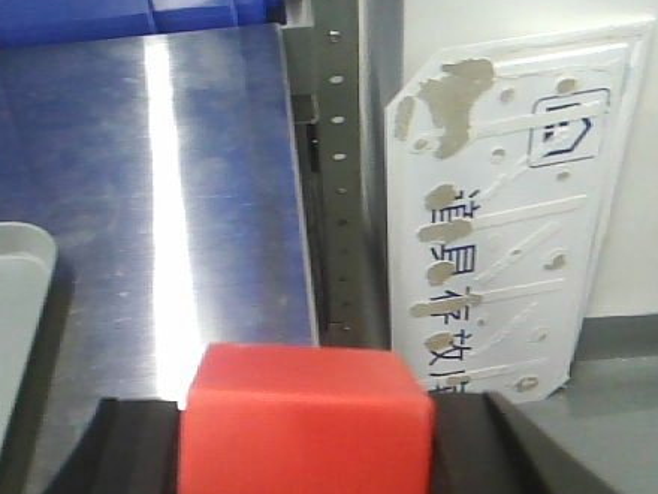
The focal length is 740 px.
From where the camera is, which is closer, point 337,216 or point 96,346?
point 96,346

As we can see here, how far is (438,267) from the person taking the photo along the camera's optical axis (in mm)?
978

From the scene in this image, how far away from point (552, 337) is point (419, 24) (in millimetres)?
520

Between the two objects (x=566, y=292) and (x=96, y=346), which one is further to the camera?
(x=566, y=292)

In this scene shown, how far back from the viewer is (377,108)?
916 millimetres

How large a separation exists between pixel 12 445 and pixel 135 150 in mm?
213

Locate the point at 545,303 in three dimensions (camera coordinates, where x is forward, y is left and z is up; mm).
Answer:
(1033, -296, -77)

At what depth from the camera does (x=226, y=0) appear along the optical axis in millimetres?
582

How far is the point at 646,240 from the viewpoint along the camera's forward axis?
103.0 centimetres

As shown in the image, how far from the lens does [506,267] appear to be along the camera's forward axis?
992mm

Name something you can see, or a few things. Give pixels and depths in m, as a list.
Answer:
- red block [302,478]: 0.093 m
- white labelled panel [516,208]: 0.933 m

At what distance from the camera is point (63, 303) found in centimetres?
36.6

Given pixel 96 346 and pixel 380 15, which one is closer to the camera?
pixel 96 346

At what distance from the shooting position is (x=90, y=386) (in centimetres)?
32.4

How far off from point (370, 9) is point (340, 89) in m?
0.181

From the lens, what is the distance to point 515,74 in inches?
33.06

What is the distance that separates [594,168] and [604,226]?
0.096 meters

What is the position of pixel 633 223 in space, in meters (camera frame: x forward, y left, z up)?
(1.011, -0.405, 0.031)
